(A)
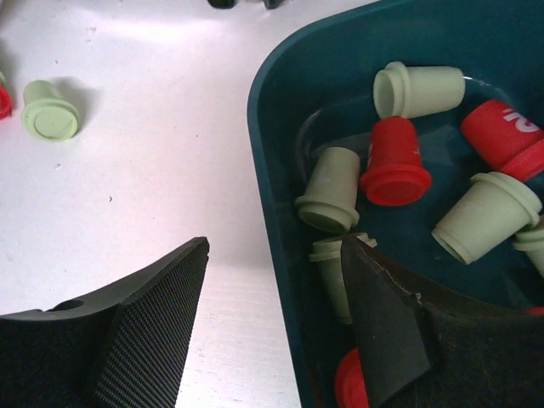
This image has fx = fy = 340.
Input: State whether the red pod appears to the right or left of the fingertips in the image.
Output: right
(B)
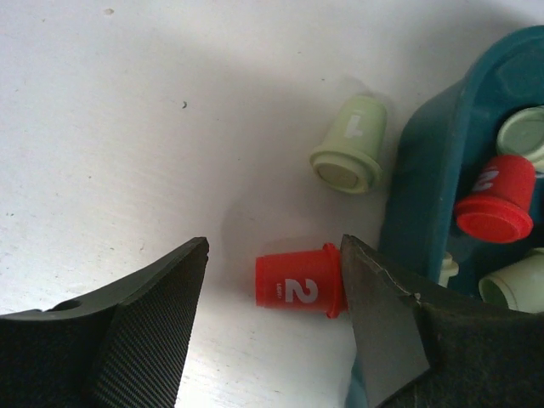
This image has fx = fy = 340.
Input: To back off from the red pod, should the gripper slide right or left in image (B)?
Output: left
